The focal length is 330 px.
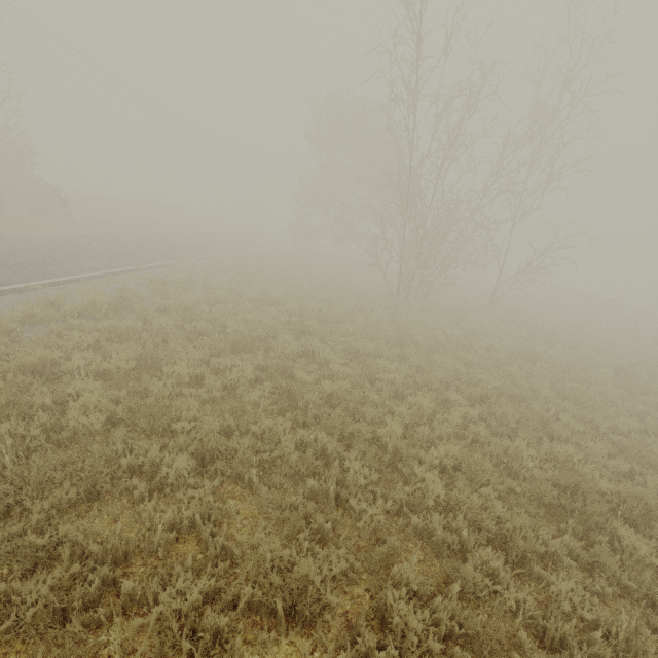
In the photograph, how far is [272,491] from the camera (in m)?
4.47

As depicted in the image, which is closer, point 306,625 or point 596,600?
point 306,625

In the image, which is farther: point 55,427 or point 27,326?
point 27,326

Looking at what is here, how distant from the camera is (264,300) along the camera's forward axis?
42.8 ft

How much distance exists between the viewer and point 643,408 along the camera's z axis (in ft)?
30.1

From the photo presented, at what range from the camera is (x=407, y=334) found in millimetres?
11875

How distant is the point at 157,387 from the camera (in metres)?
5.80

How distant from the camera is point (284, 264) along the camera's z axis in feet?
70.1

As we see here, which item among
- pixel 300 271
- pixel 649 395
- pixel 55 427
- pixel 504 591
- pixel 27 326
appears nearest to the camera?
pixel 504 591

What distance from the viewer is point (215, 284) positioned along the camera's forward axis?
13656mm

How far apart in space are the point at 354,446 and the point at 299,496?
5.27 feet

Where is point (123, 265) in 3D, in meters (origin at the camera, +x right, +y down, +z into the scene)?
(-8.82, -2.72, 14.15)

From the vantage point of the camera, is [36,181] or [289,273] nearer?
[289,273]

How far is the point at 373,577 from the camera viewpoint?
389 centimetres

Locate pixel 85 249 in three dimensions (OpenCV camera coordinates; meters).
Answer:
(-11.32, -3.71, 15.31)

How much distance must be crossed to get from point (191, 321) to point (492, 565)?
864 centimetres

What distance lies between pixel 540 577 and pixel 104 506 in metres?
5.48

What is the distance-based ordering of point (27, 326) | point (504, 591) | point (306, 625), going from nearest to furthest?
point (306, 625), point (504, 591), point (27, 326)

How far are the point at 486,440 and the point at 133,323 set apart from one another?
845cm

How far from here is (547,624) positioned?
3.43 metres

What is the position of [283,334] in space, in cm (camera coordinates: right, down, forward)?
(-134, 17, 961)

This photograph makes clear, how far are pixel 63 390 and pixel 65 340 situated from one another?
5.82 ft
